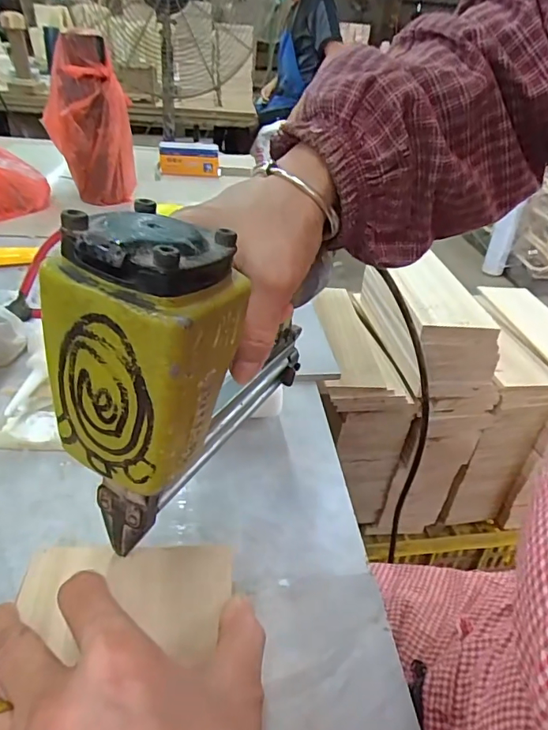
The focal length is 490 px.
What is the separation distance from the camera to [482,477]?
2.564ft

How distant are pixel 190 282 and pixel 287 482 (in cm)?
27.3

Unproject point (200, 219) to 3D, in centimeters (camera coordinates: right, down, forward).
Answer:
(-3.3, -6.7, 22.3)

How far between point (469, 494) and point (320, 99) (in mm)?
714

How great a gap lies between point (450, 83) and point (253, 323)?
0.517 ft

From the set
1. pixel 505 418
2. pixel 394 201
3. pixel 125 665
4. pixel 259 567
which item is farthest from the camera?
pixel 505 418

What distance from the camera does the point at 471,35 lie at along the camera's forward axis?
0.245 meters

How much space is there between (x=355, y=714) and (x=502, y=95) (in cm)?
33.8

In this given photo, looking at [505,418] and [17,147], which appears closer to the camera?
[505,418]

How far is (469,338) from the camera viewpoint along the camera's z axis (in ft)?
2.007

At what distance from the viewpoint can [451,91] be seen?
24.5 cm

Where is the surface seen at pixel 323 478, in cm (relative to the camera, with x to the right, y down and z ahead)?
(4.1, 9.4, 40.3)

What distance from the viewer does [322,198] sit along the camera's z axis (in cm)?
23.8

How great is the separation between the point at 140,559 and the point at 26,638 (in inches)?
2.64

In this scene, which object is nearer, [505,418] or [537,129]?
[537,129]

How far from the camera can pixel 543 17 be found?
0.798 ft

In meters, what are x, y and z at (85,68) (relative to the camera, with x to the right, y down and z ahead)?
(-0.292, -0.461, 0.757)

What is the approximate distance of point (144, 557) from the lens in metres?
0.255

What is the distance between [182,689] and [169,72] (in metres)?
1.763

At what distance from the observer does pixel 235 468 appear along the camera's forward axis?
40.2 centimetres

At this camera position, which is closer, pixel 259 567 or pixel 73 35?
pixel 259 567

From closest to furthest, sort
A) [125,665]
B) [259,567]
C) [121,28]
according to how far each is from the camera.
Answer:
[125,665]
[259,567]
[121,28]

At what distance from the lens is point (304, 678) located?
10.73 inches
